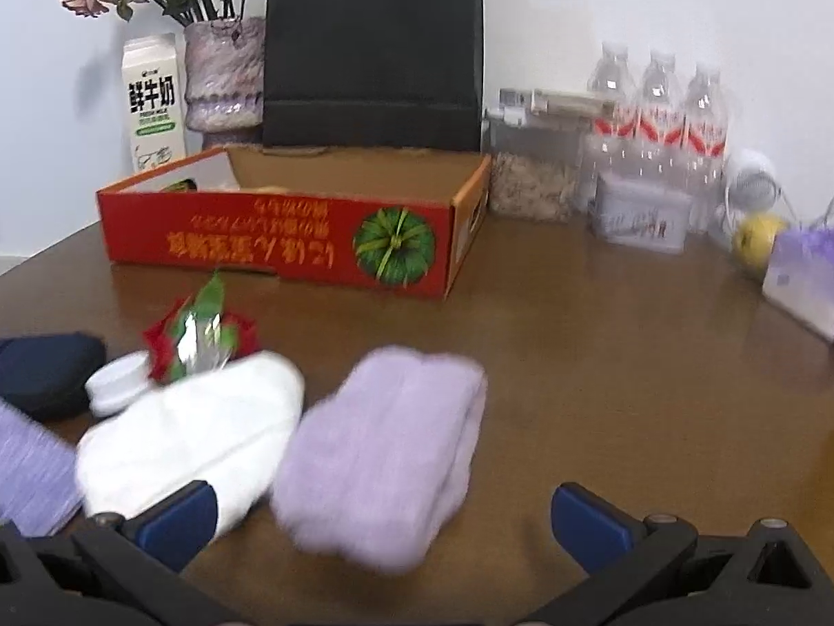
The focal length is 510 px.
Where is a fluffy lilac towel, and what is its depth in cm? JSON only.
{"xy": [375, 466], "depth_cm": 16.8}
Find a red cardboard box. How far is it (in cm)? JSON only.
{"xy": [378, 217], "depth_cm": 34.1}
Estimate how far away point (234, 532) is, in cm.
18.7
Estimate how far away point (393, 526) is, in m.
0.157
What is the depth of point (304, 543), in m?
0.167
